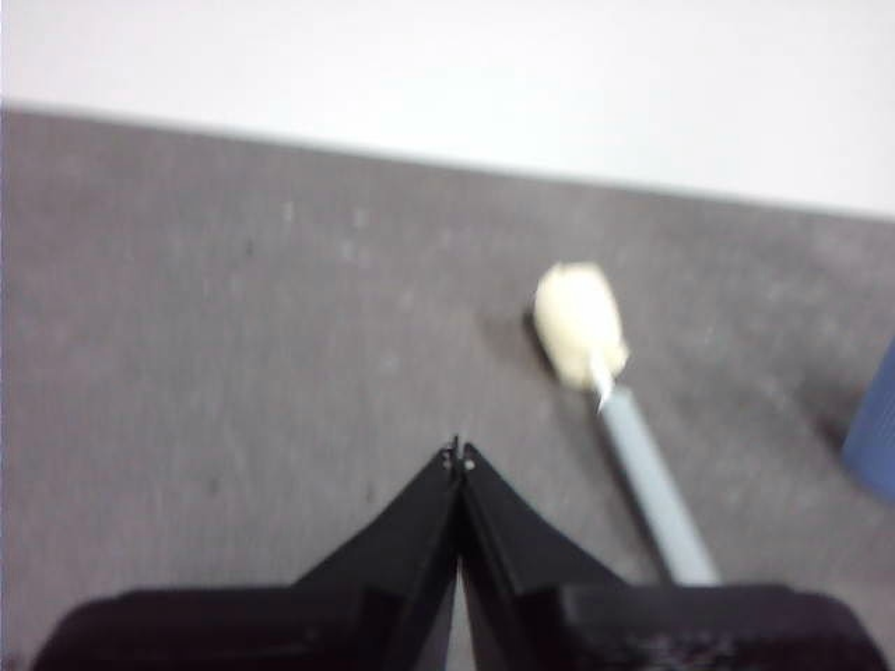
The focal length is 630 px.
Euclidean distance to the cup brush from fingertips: 26.8 cm
